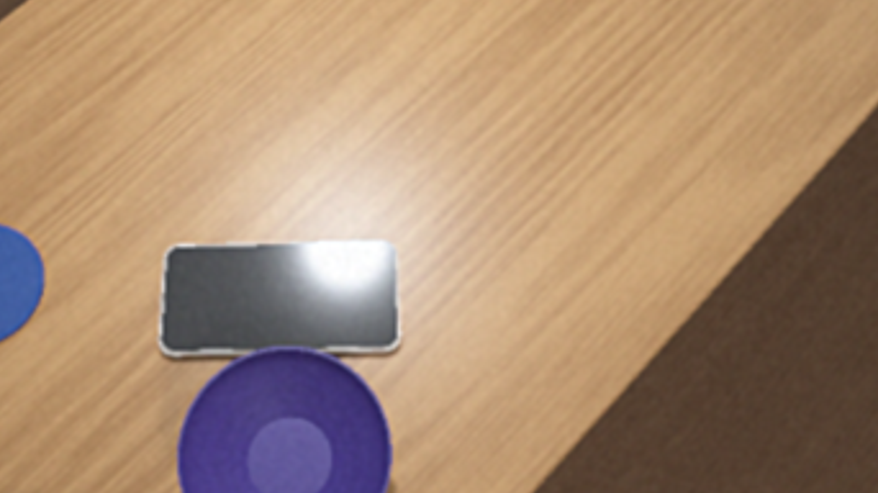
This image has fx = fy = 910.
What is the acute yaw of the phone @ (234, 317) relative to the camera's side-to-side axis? 3°
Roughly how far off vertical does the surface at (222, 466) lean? 48°
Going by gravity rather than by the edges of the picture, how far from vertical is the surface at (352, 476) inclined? 47°
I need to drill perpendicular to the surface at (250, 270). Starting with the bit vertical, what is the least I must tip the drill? 0°
